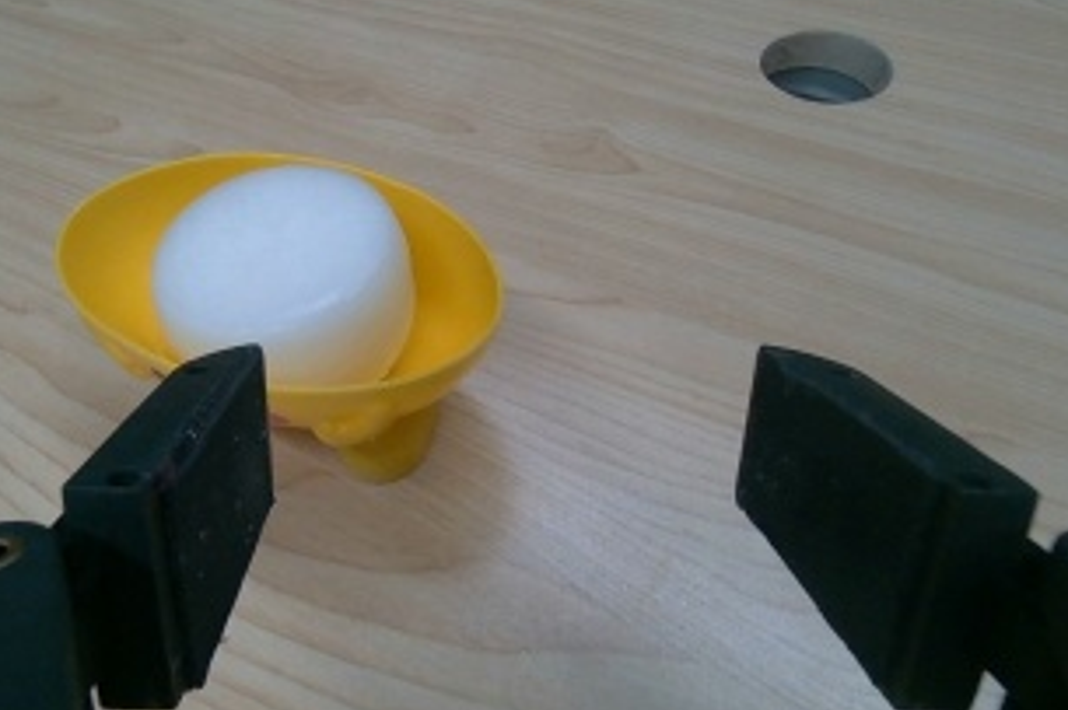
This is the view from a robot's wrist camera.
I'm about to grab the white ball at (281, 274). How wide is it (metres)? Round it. 0.06 metres.
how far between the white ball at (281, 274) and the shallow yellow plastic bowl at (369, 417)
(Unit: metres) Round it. 0.04 metres.
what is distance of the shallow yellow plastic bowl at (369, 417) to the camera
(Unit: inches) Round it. 7 inches.
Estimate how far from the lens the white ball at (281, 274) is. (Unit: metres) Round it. 0.18 metres.
